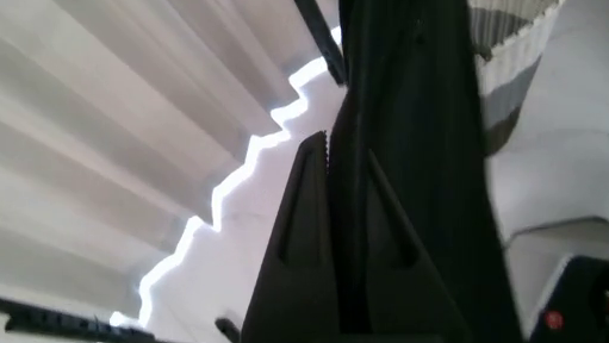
Operator: The surface at 117,82 and the surface at 134,320: distance? Reply in plain English.
Robot: It's about 3 feet.
Operator: The surface at 256,43 and the surface at 120,184: distance? Reply in plain English.
Robot: It's about 2 feet.
Operator: At what distance from the camera does the surface at 204,175 appear? Reply in plain English.
Robot: I'd say 5 feet.
Operator: Estimate the distance between the camera and the surface at 120,184. Reply in plain English.
Robot: Roughly 4 feet.
Operator: Tell me the distance from the viewpoint to the surface at 117,82. Reply in plain English.
Robot: Approximately 4 feet.
